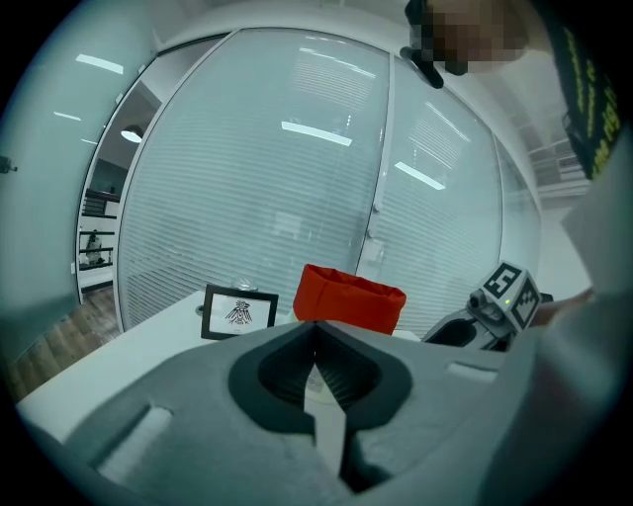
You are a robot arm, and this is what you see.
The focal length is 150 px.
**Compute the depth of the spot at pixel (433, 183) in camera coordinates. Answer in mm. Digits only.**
534

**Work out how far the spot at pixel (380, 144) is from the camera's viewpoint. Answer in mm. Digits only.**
498

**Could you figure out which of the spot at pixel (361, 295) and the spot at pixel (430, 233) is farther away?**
spot at pixel (430, 233)

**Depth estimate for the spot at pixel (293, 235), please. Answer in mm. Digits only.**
493

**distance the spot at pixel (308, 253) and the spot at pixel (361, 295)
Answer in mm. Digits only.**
346

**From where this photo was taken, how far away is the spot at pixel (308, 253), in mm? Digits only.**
504

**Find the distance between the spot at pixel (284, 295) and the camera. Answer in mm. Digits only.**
503

